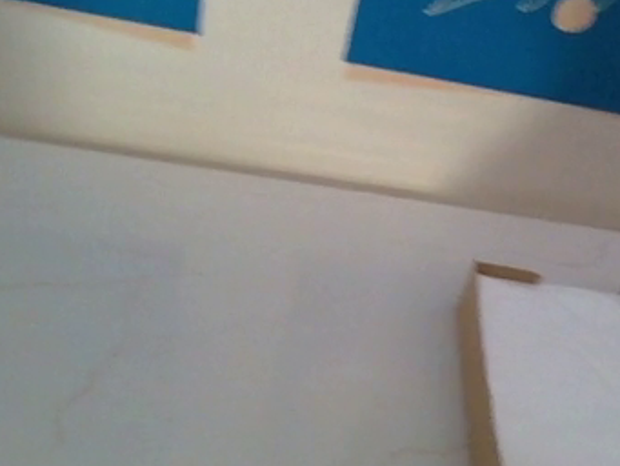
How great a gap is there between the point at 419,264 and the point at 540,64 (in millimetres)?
215

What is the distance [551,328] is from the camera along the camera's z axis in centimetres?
55.2

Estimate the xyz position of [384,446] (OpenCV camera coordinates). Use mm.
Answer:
(53, 151, 501)

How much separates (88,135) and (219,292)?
0.22 m

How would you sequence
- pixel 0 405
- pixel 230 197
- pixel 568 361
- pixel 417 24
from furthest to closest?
1. pixel 230 197
2. pixel 417 24
3. pixel 568 361
4. pixel 0 405

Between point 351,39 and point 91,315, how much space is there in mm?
311

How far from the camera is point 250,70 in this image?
25.63 inches

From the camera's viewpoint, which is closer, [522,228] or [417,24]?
[417,24]

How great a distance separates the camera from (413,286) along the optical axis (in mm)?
625

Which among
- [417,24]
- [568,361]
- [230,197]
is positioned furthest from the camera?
[230,197]

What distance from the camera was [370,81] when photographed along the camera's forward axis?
654mm

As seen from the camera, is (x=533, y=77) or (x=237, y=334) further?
(x=533, y=77)

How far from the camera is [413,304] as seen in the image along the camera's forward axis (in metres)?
0.61

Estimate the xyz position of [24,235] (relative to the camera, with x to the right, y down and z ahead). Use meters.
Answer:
(-0.222, 0.003, 0.602)

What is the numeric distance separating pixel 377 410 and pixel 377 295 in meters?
0.12

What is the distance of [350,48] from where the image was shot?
634 mm

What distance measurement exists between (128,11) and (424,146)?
289 mm

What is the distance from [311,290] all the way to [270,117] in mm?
178

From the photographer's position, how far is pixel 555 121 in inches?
26.57

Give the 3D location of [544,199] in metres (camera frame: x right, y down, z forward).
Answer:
(0.250, -0.036, 0.736)

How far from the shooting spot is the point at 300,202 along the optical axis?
68.5 cm

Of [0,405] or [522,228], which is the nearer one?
[0,405]

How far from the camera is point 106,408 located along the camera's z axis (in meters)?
0.50
